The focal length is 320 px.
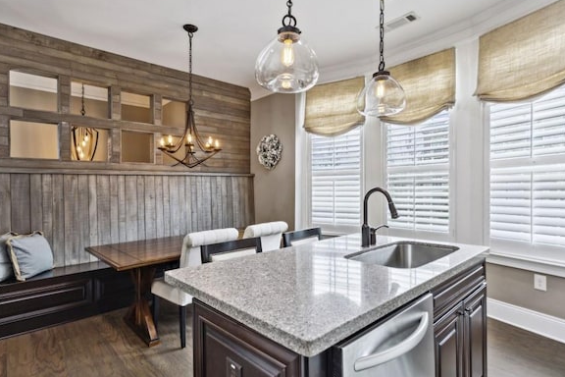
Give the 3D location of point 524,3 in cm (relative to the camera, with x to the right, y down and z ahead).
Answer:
(204, -156, 275)

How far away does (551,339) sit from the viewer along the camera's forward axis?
103 inches

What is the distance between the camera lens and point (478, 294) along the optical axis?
1.81m

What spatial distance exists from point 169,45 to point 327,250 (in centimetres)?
308

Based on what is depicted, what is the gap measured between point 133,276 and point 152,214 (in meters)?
1.24

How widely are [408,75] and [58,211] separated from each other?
160 inches

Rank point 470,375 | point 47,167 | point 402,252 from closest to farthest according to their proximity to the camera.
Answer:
point 470,375
point 402,252
point 47,167

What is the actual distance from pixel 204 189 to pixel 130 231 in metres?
1.14

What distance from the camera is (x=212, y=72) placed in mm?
4457

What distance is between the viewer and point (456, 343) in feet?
5.10

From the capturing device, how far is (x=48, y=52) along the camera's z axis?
10.9 feet

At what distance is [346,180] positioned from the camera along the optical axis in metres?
4.18

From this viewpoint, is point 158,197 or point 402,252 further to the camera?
point 158,197

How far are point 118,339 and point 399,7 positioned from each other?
12.5 ft

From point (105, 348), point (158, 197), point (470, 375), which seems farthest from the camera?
point (158, 197)

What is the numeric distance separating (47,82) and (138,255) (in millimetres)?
3513

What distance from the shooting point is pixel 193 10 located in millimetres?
2951

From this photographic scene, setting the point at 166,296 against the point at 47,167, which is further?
the point at 47,167

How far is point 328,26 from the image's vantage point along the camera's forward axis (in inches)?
127

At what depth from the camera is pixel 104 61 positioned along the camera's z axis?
3.68 m

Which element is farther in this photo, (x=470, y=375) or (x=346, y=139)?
(x=346, y=139)

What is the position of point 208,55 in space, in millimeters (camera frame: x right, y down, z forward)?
(-908, -1626, 3915)

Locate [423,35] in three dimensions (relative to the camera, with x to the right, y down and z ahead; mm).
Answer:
(1491, -1615, 3427)
